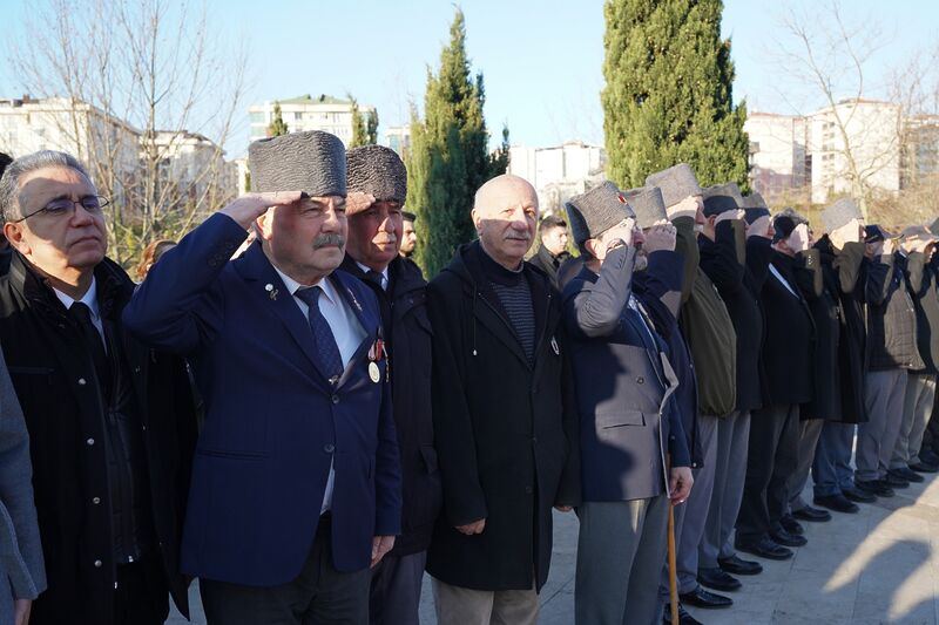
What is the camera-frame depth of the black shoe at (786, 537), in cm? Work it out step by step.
Edges: (770, 533), (805, 544)
Actual size parallel to the image plane ~ 26.9 cm
Apparent size = sqrt((805 - 770)**2 + (544 - 533)**2) = 37 px
Focal length ~ 860 px
Distance = focal length * actual size / apparent size = 860 * 26.9 / 37 = 625.2 cm
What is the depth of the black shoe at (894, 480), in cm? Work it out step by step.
Edges: (884, 475), (907, 487)
Actual size parallel to the image plane ~ 24.3 cm
Apparent size = sqrt((907 - 884)**2 + (487 - 475)**2) = 26 px
Distance = focal length * actual size / apparent size = 860 * 24.3 / 26 = 803.8 cm
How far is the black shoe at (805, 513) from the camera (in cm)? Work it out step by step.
Edges: (786, 512), (831, 515)
Actual size parallel to the image plane ~ 36.0 cm
Apparent size = sqrt((831 - 786)**2 + (515 - 512)**2) = 45 px
Distance = focal length * actual size / apparent size = 860 * 36.0 / 45 = 688.0 cm
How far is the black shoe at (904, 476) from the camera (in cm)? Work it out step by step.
Edges: (888, 475), (924, 477)
Actual size parallel to the image plane ~ 33.1 cm
Apparent size = sqrt((924 - 888)**2 + (477 - 475)**2) = 36 px
Distance = focal length * actual size / apparent size = 860 * 33.1 / 36 = 790.7 cm
